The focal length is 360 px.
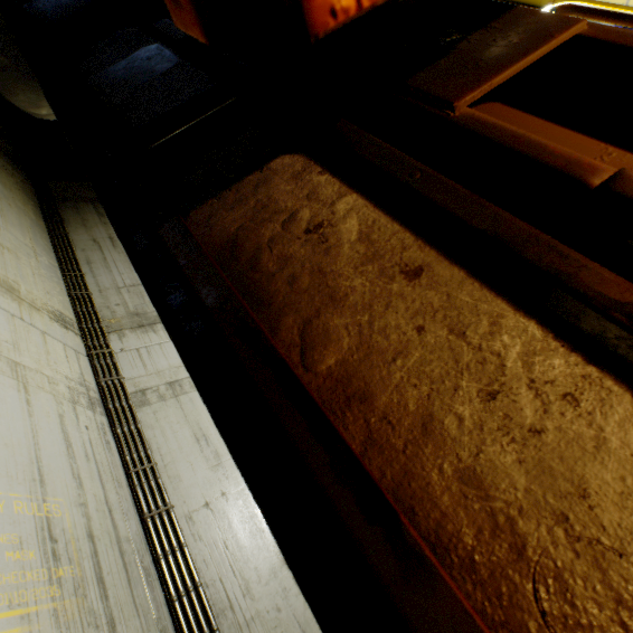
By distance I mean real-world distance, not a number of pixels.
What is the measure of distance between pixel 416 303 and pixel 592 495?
1.22 ft

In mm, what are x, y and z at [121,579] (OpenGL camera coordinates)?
(-1703, -2296, -3099)

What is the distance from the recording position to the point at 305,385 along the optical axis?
1.90ft

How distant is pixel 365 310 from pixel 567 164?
47cm

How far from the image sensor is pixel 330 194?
0.89 m

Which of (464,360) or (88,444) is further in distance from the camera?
(88,444)

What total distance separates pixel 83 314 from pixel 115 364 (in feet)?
3.88

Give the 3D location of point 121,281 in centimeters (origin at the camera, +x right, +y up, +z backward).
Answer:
(-367, 66, -665)

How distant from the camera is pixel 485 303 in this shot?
66cm

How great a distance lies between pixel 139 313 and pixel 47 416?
2.84 m

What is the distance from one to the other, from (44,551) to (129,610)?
0.92 metres

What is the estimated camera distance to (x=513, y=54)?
87 cm

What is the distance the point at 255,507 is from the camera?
14.3 ft

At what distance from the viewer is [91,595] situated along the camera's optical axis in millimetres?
2730

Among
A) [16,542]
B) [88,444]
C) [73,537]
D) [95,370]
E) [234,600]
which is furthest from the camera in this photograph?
[95,370]

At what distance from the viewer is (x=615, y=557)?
45cm

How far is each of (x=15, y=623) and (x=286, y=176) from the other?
3.07 meters

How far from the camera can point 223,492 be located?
172 inches

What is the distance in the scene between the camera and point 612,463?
50 cm

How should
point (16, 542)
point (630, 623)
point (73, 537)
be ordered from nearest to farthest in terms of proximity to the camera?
point (630, 623)
point (16, 542)
point (73, 537)

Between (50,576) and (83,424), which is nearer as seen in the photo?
(50,576)

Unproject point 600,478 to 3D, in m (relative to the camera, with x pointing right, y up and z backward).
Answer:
(0.38, -0.22, -0.49)

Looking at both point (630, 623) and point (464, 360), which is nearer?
point (630, 623)
